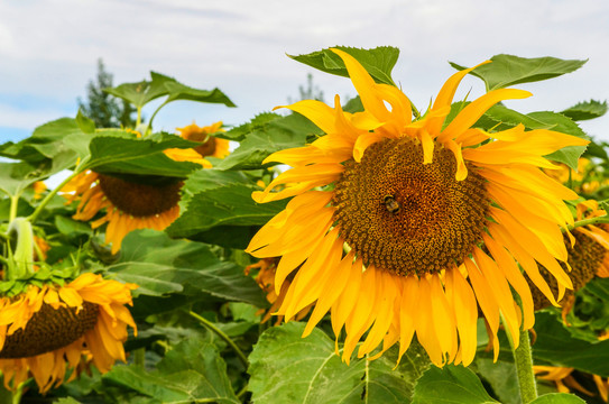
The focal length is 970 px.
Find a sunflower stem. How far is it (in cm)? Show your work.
Location: (222, 336)
Edges: (188, 311), (248, 361)
Size in the image = √((248 - 188)² + (361 - 311)²) = 78 px
Actual size ≈ 9.1 cm
Distance from the camera = focal length · actual size / size in the image = 970 · 9.1 / 78 = 113.2 cm
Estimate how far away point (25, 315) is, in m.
1.019
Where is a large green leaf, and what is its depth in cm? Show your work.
Location: (181, 269)
Edges: (121, 254), (259, 290)
Size in the image = √((259 - 121)² + (290 - 254)²) = 143 px
Actual size ≈ 16.4 cm
Distance from the camera = focal length · actual size / size in the image = 970 · 16.4 / 143 = 111.2 cm
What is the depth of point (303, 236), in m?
0.822
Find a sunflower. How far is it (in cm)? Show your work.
Location: (415, 221)
Edges: (254, 198), (566, 225)
Size in the image = √((566 - 254)² + (225 - 198)²) = 313 px
Actual size ≈ 26.3 cm
Distance from the camera = focal length · actual size / size in the image = 970 · 26.3 / 313 = 81.5 cm
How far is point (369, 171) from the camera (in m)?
0.808
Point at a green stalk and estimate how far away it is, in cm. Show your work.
Location: (21, 249)
Edges: (19, 278), (22, 218)
Size in the image = √((22 - 19)² + (278 - 218)²) = 60 px
Actual size ≈ 6.7 cm
Distance from the camera = focal length · actual size / size in the image = 970 · 6.7 / 60 = 108.3 cm
